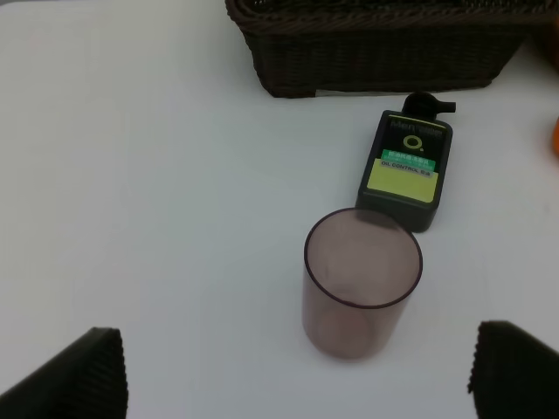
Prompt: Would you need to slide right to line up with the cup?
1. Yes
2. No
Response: 1

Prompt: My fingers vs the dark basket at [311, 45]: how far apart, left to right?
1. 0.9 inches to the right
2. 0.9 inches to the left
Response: 1

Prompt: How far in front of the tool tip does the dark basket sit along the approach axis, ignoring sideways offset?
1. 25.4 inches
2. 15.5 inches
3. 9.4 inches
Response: 2

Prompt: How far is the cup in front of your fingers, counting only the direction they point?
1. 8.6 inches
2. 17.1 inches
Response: 1

